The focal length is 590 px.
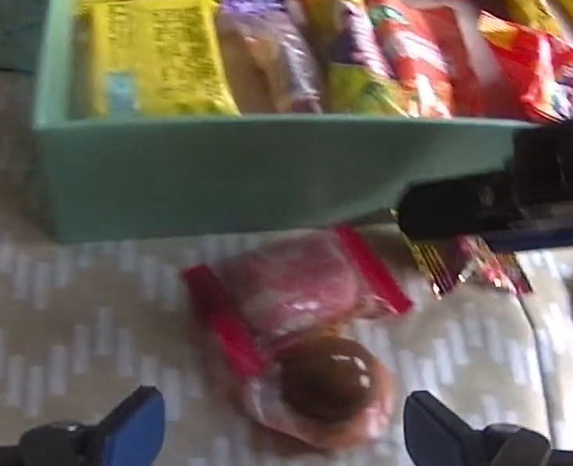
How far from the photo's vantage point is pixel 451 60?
0.269 m

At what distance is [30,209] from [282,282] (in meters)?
0.092

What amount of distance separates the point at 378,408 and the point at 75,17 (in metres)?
0.194

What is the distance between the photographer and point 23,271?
180 millimetres

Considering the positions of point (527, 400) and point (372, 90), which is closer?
point (527, 400)

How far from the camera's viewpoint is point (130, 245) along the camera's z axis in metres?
0.193

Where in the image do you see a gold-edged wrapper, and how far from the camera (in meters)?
(463, 261), 0.197 meters

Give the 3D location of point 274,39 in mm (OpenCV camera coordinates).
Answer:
(-5, -80, 234)

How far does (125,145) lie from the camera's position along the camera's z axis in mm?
154

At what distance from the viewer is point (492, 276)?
211 mm

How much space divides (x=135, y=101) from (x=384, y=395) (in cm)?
13.0

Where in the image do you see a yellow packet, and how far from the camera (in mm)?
(150, 57), 213 mm

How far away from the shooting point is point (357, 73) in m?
0.214

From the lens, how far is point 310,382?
170 mm

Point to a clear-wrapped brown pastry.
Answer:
[321, 383]

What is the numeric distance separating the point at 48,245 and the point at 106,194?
0.035 metres

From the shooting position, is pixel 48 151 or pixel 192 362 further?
pixel 192 362

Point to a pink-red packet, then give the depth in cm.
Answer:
(298,289), 18.9 cm

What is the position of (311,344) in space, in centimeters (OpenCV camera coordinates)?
(0.8, 3.4, 17.8)

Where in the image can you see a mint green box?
[196, 179]

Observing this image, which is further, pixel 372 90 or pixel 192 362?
pixel 372 90

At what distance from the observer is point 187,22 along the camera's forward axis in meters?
0.227
